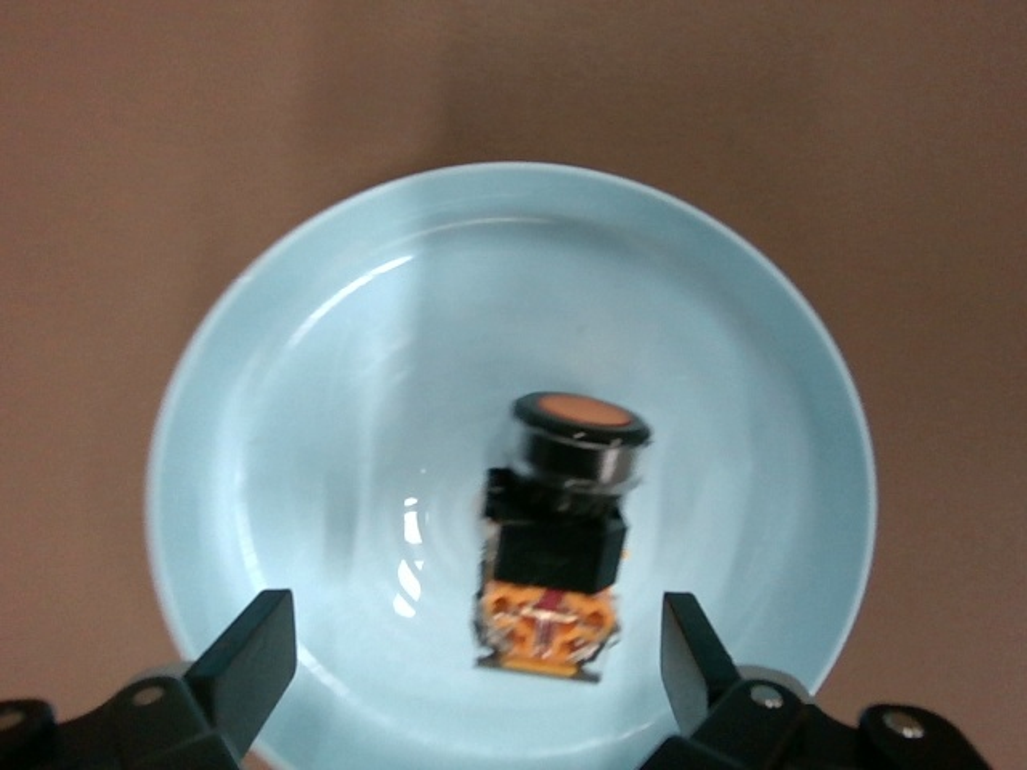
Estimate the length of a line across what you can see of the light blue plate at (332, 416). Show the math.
Actual span ≈ 18.1 cm
Opposite edges: (150, 466), (872, 466)
Span in the image = 872 − 150 = 722 px
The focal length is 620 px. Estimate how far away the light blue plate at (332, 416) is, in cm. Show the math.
Distance = focal length × actual span ÷ span in the image = 620 × 18.1 ÷ 722 = 15.5 cm
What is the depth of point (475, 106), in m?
0.158
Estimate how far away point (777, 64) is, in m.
0.156
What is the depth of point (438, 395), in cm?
16.6
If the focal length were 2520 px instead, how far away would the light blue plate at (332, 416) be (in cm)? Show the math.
Distance = focal length × actual span ÷ span in the image = 2520 × 18.1 ÷ 722 = 63.2 cm
